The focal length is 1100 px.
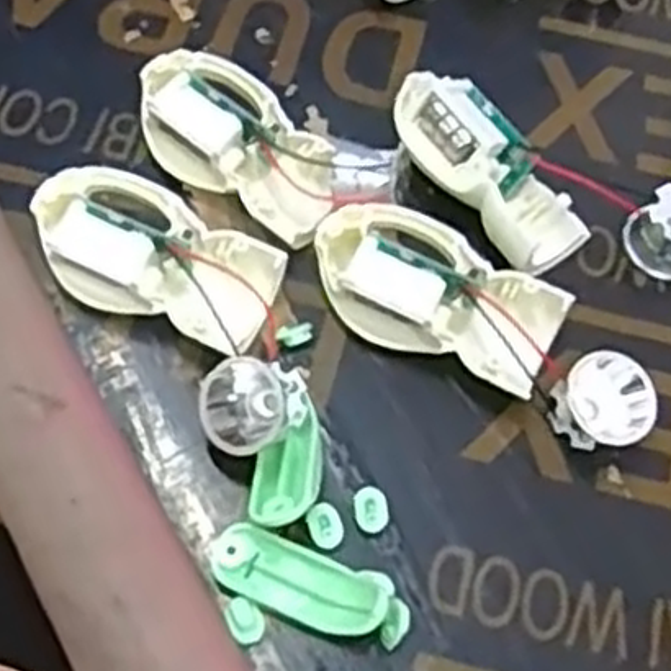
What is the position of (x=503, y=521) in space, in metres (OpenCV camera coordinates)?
(0.042, 0.046, 0.279)

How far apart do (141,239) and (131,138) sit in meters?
0.050

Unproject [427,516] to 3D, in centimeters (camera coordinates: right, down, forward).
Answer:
(2.3, 4.4, 27.9)

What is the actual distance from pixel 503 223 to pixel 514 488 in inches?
2.69

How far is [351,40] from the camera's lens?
1.095 ft

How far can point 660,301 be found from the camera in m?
0.305

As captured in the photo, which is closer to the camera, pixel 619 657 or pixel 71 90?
pixel 619 657

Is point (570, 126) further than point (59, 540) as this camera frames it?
Yes

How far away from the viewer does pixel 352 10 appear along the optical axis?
339 millimetres

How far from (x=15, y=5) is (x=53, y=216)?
88 millimetres

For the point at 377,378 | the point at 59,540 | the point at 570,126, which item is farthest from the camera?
the point at 570,126

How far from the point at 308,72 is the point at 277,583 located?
15.2 centimetres

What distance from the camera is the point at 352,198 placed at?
29.2 cm

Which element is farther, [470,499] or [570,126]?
[570,126]

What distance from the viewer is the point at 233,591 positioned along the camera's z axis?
0.263 meters

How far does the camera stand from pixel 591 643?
267mm

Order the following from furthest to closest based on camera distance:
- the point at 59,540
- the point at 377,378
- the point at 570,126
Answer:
the point at 570,126
the point at 377,378
the point at 59,540

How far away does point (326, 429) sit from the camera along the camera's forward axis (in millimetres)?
283

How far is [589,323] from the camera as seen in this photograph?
0.971ft

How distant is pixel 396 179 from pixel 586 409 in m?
0.078

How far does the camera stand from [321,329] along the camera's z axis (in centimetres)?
29.3

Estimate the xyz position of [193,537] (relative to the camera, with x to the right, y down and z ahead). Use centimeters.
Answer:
(-3.4, 4.8, 27.2)

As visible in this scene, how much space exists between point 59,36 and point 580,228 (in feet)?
0.545
